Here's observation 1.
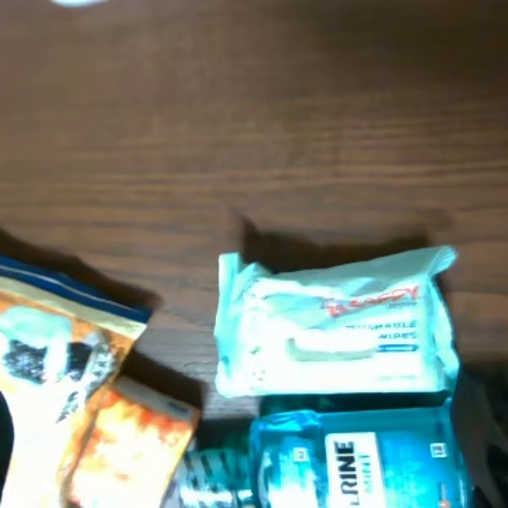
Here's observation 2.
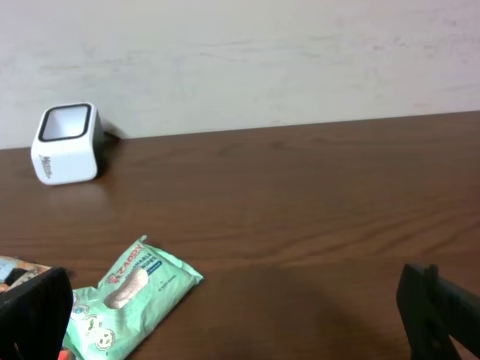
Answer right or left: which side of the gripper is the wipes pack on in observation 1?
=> right
